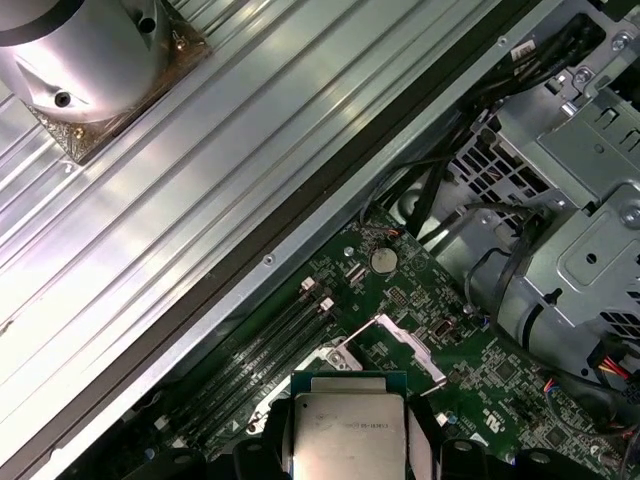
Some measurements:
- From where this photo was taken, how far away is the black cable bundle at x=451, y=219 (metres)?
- 0.325 m.
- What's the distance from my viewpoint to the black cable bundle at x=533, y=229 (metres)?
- 0.242 m.
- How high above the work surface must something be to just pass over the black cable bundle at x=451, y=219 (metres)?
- 0.077 m.
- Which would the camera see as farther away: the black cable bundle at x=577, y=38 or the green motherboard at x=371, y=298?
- The green motherboard.
